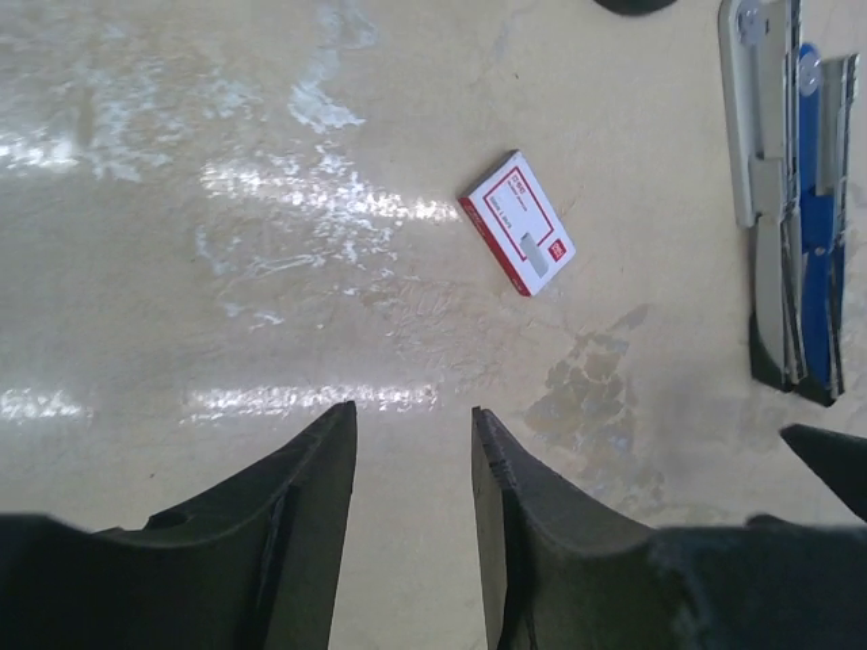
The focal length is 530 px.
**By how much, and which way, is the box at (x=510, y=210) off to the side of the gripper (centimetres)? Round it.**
4 cm right

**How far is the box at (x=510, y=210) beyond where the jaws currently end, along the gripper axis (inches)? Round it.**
6 in

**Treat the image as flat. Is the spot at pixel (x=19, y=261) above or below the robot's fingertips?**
above

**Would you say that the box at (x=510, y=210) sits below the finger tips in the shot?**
no

